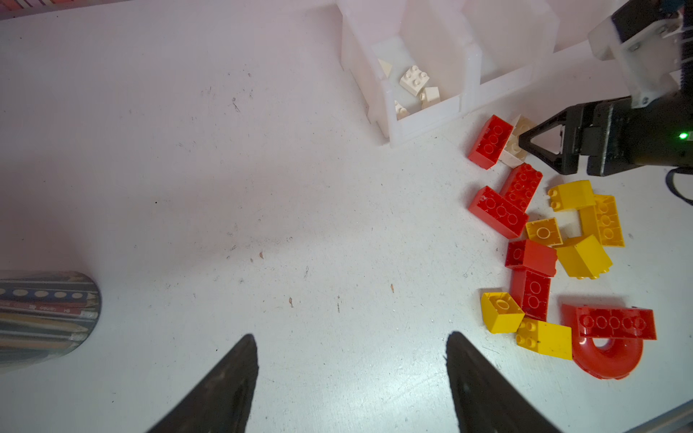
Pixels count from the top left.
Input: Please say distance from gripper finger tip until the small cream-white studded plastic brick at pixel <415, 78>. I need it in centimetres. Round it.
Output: 37 centimetres.
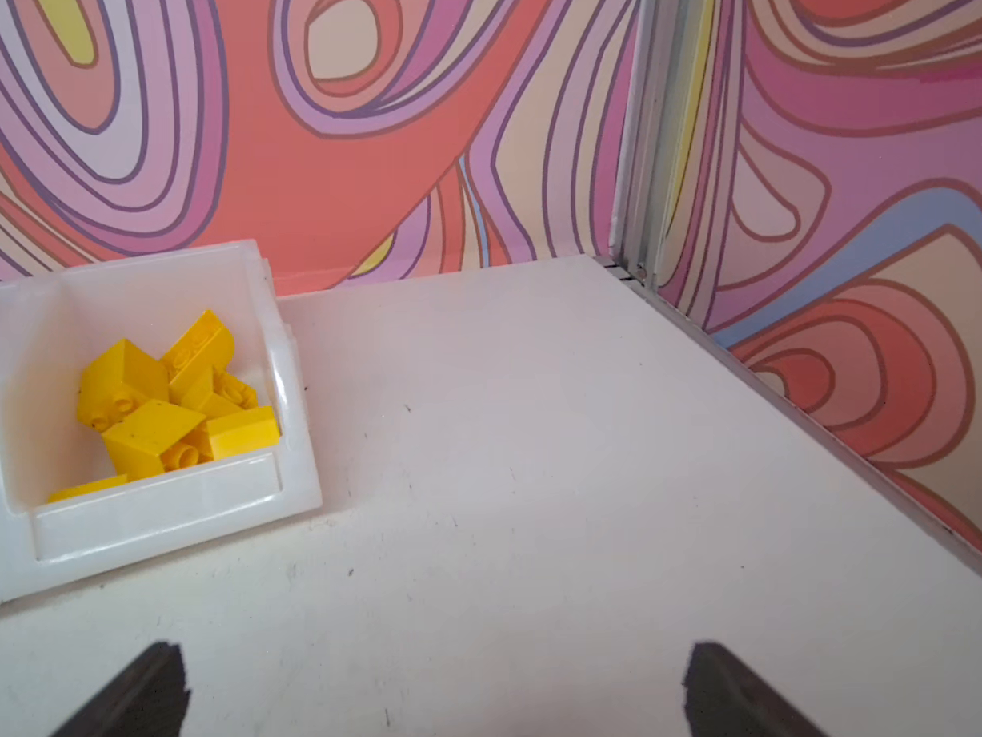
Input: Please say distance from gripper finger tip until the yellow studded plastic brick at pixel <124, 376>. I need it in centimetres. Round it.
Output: 25 centimetres.
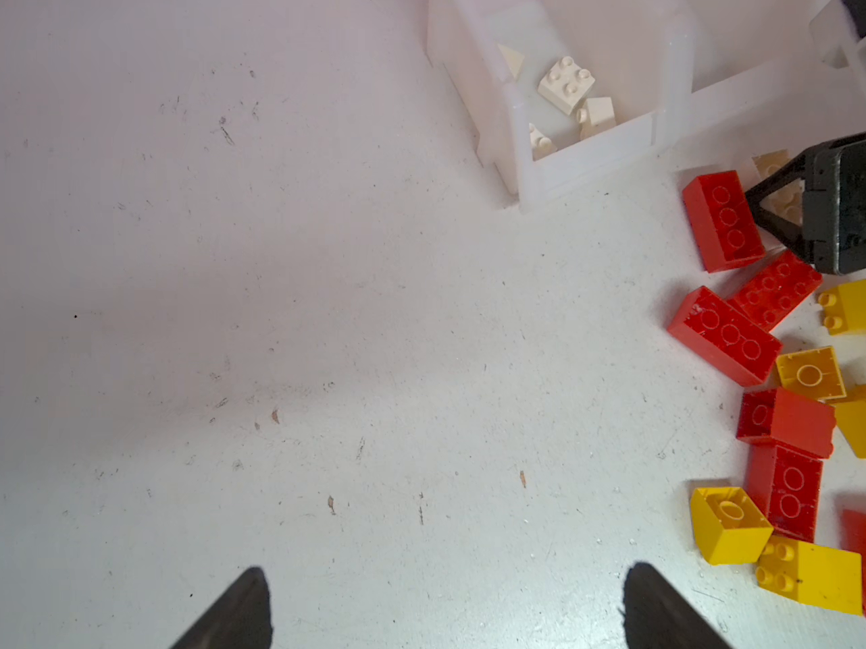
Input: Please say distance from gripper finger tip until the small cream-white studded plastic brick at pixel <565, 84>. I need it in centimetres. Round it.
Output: 36 centimetres.
